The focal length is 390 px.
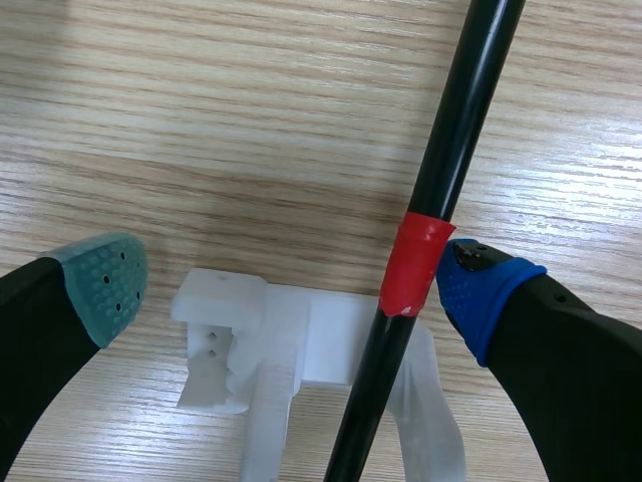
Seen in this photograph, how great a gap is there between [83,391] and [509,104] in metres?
0.20

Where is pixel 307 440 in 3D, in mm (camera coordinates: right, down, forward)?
(-10, 96, 185)

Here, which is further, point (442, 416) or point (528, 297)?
point (442, 416)

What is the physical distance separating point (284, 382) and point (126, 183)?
0.275 feet

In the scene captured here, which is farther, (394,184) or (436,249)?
(394,184)

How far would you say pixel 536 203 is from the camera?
0.14 m

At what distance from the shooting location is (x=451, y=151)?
9.7 cm

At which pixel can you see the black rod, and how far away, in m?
(441, 171), 0.099 m

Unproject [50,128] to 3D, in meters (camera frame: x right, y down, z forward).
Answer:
(-0.088, -0.035, 0.124)

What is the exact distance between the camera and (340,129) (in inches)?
4.90

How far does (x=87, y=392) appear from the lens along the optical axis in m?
0.17

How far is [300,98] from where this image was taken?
0.395ft

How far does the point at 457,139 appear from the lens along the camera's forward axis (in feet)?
0.32

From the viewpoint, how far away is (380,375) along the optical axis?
115 mm

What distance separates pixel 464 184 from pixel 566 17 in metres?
0.06

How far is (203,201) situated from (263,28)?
58mm

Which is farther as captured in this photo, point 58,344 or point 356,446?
point 356,446

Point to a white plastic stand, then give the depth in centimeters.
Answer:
(302, 351), 12.9 centimeters

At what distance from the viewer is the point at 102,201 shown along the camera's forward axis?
134 millimetres
